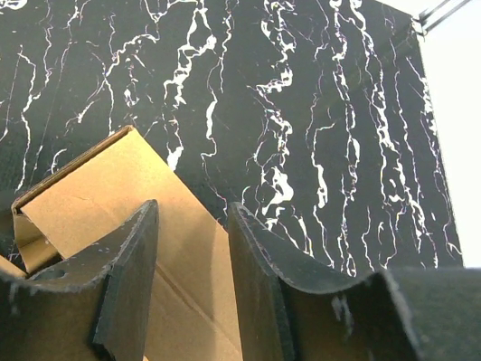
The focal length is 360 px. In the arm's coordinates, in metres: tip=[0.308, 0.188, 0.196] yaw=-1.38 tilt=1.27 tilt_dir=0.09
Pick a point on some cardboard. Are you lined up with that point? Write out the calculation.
Cardboard: at (81, 202)
Going straight down, the gripper lands at: (185, 216)
Error right in the image ≈ -0.044 m
Error up in the image ≈ 0.002 m
Image right, in the arm's axes = (cos(yaw), sin(yaw)) = (cos(-1.38), sin(-1.38)) = (0.190, -0.982)
Image up, in the arm's axes = (-sin(yaw), cos(yaw)) = (0.982, 0.190)
Move = error right · image right + error up · image up = -0.044 · (0.190, -0.982) + 0.002 · (0.982, 0.190) = (-0.006, 0.044) m
Goal = tip + move = (0.308, 0.188) + (-0.006, 0.044) = (0.302, 0.232) m
Length of the move = √((-0.006)² + 0.044²) = 0.044 m
Lined up (within 0.02 m)? 0.044 ≥ 0.02, so no
